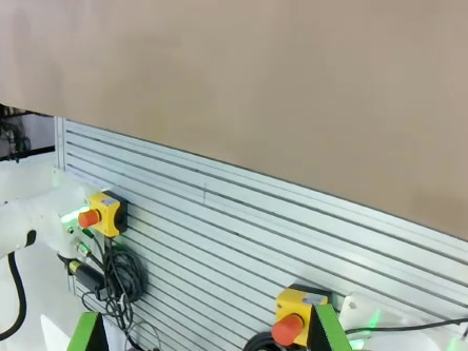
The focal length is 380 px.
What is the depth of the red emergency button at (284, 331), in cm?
55.9
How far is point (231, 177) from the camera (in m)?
0.638
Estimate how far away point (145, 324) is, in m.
0.932
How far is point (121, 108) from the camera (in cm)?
56.0
